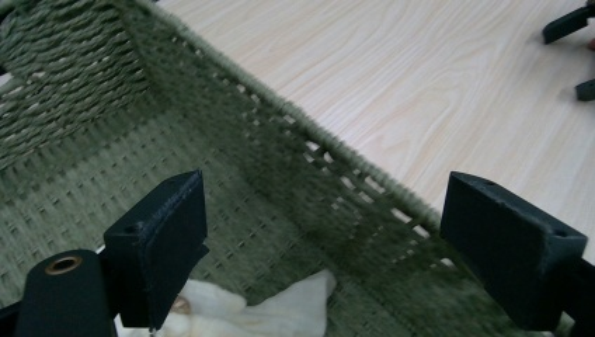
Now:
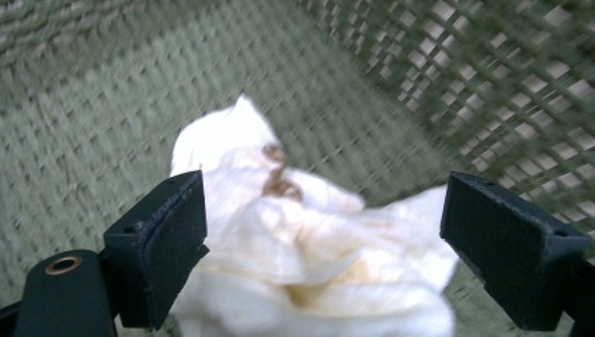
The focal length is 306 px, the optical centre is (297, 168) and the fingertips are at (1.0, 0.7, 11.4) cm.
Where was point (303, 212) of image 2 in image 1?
[190, 321]
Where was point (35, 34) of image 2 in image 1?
out of view
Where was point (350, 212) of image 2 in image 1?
[233, 313]
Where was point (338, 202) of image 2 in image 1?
[224, 305]
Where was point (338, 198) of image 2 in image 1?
[225, 301]
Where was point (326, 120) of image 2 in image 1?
[218, 228]
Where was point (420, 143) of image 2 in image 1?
[294, 239]
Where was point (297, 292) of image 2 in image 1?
out of view
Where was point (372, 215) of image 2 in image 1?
[250, 313]
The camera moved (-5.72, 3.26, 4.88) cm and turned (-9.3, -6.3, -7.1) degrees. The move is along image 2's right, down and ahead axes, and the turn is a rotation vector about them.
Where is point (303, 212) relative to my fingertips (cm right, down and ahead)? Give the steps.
Same point in image 1: (190, 321)
Lens distortion: small
Corrected for the turn = (190, 321) rotated by (9.3, 6.3, 7.1) degrees = (218, 249)
Shift in x = 218 − 303 = -85 px
Pixels from centre = 218 − 297 = -79 px
Depth = (focal length × move right − pixels from centre × move ahead) / shift = (306 × (-5.72) − (-79) × 4.88) / (-85) = (-1750.32 − (-385.52)) / (-85) = -1364.8 / (-85) = 16.1 cm
Right of the camera = (x − centre x) × depth / focal length = (303 − 297) × 16.1 / 306 = 0.3 cm
Down from the camera = (y − centre y) × depth / focal length = (212 − 168) × 16.1 / 306 = 2.3 cm
Offset = (right, down, depth) − fingertips = (0.3, 2.3, 16.1) − (1.0, 0.7, 11.4) = (-0.7, 1.6, 4.7) cm
Between the fingers? no
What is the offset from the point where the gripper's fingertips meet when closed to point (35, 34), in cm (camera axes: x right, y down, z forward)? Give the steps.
Same point in image 1: out of view, so can't triangulate
Depth ≈ 21.4 cm
Right of the camera ≈ -18.5 cm
Down from the camera ≈ -9.5 cm
Offset = (right, down, depth) − fingertips = (-18.5, -9.5, 21.4) − (1.0, 0.7, 11.4) = (-19.5, -10.2, 10.0) cm
Between the fingers? no
